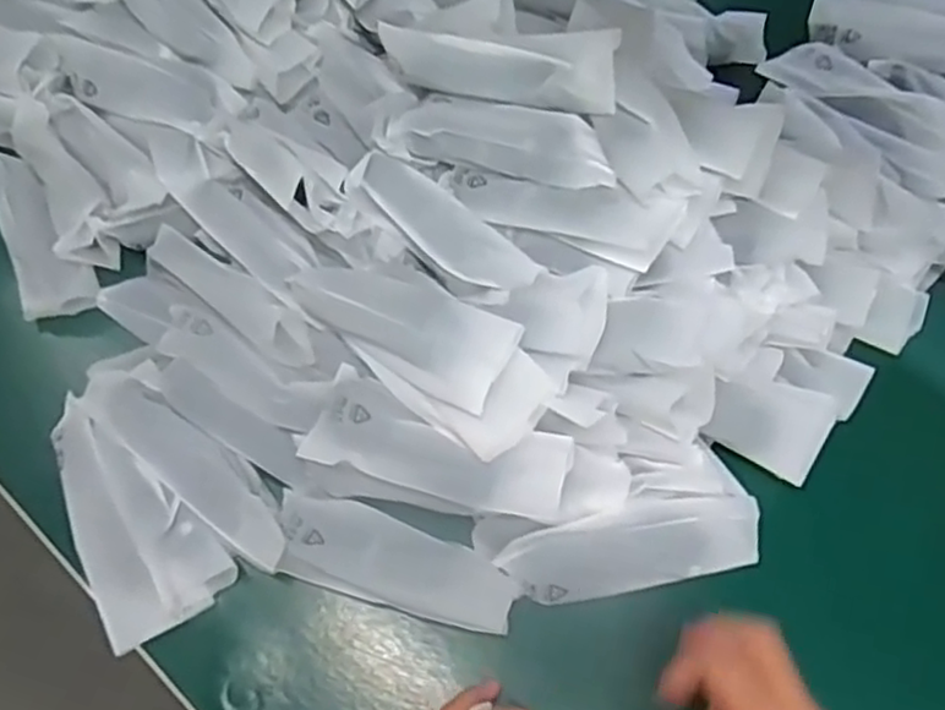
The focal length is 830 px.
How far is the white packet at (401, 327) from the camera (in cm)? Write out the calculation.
Edge pixels: (296, 275), (500, 372)
Physical span ≈ 13.4 cm
Span in pixels = sqrt((500 - 296)^2 + (372 - 275)^2) = 226 px
Depth = focal length * physical span / span in pixels = 830 * 13.4 / 226 = 49.2 cm
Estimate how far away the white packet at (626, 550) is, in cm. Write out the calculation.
Edge pixels: (497, 567), (758, 509)
Physical span ≈ 15.6 cm
Span in pixels = sqrt((758 - 497)^2 + (567 - 509)^2) = 267 px
Depth = focal length * physical span / span in pixels = 830 * 15.6 / 267 = 48.5 cm
